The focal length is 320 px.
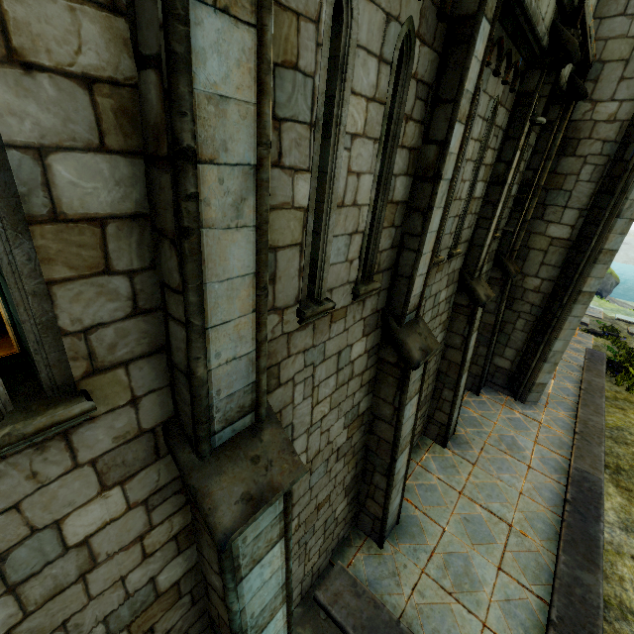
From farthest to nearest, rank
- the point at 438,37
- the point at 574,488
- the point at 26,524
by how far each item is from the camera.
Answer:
the point at 574,488, the point at 438,37, the point at 26,524

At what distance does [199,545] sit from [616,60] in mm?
12588

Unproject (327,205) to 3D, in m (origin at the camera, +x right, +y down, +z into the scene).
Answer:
(0.10, -1.03, 2.92)

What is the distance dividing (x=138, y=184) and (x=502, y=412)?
1177 cm

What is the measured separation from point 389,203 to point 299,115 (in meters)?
1.73

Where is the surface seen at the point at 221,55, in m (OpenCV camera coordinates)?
(-0.45, -1.22, 1.48)

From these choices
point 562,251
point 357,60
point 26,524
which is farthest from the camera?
point 562,251

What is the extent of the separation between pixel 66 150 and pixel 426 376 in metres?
7.50

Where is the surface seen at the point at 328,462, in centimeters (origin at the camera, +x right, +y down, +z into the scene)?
(17, 217, 473)

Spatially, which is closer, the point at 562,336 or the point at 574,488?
the point at 574,488

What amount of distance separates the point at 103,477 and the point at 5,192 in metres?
1.79

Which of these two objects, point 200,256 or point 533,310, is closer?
point 200,256

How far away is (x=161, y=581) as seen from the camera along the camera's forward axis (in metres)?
2.81

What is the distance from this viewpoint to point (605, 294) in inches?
1030

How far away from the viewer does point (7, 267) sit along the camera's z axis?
1424mm

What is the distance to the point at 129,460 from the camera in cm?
222

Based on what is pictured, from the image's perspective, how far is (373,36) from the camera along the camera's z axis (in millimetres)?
2561

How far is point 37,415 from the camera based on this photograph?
5.39ft

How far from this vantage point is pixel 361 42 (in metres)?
2.49

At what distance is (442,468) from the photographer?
815 cm

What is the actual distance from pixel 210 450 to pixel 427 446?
7833 millimetres

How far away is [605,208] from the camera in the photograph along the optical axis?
8188 mm

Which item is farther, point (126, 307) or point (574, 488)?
point (574, 488)
